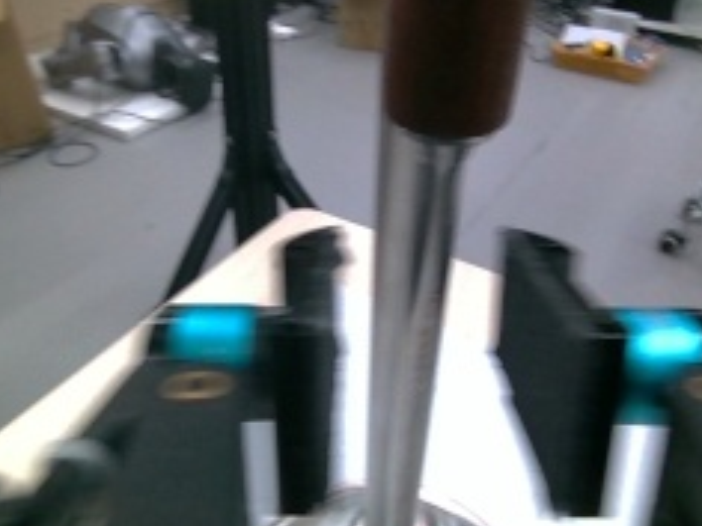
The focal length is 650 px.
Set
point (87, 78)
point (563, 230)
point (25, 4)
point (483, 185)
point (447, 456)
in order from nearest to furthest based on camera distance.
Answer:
point (447, 456) < point (563, 230) < point (483, 185) < point (87, 78) < point (25, 4)

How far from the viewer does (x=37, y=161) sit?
6.401ft

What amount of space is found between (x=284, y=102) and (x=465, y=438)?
2.124 meters

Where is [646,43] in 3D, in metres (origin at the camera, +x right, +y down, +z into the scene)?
(1.280, -0.953, 2.758)

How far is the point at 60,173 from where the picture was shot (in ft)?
6.235

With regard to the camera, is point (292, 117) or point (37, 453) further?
point (292, 117)

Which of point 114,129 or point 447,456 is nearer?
point 447,456

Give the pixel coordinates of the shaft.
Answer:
(409, 328)

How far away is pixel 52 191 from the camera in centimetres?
181.9

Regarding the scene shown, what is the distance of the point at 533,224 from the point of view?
175.9cm

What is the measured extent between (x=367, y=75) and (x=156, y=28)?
2.717ft

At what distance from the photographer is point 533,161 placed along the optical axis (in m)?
2.052

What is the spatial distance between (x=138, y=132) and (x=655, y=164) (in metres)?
1.677

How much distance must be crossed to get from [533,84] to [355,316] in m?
2.348

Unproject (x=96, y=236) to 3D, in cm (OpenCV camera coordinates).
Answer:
(-64.8, -6.9, 164.8)

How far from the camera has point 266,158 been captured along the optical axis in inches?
52.56

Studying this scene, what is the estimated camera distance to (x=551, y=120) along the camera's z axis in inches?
90.63

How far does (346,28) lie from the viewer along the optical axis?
9.170 feet
